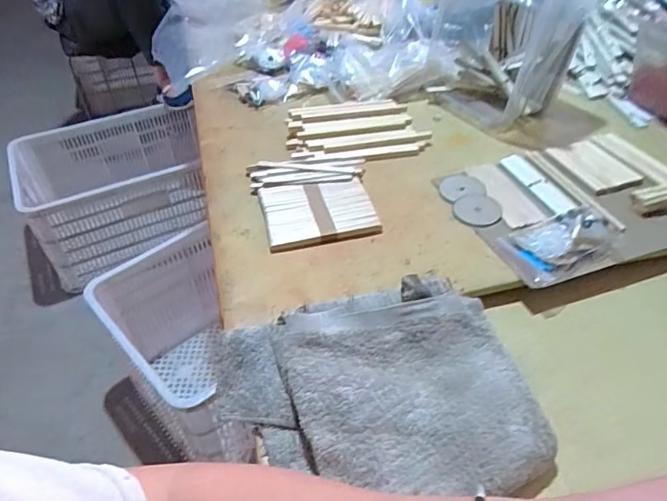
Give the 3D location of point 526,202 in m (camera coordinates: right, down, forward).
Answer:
(0.225, -0.056, 0.585)

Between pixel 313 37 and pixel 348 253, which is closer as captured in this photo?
pixel 348 253

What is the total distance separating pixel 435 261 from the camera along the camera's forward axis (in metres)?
0.52

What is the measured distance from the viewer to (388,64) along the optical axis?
0.79 m

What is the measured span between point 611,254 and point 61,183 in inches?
65.45

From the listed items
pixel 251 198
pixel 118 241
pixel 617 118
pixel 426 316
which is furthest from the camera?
pixel 118 241

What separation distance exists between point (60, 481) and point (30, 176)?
5.265 ft

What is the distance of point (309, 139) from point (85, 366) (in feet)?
3.64

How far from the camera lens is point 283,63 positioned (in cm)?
86.6

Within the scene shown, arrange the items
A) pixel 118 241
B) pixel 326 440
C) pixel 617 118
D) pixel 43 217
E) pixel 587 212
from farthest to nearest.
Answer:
pixel 118 241 → pixel 43 217 → pixel 617 118 → pixel 587 212 → pixel 326 440

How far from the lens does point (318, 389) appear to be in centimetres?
37.9

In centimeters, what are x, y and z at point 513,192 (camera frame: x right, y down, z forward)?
(21.6, -6.9, 60.1)

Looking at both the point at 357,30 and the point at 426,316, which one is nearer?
the point at 426,316

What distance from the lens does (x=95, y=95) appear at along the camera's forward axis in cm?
218.5

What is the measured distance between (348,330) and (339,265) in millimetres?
120

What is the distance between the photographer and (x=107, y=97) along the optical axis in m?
2.19

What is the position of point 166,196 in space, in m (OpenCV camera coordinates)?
(-0.481, -0.155, 1.444)

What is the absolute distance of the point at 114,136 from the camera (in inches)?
63.43

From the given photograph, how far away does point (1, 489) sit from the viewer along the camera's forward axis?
0.24m

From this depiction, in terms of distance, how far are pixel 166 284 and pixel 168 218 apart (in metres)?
0.28

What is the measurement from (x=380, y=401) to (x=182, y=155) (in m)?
1.55

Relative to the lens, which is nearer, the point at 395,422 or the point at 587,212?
the point at 395,422

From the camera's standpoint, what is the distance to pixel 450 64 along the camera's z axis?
80.3cm
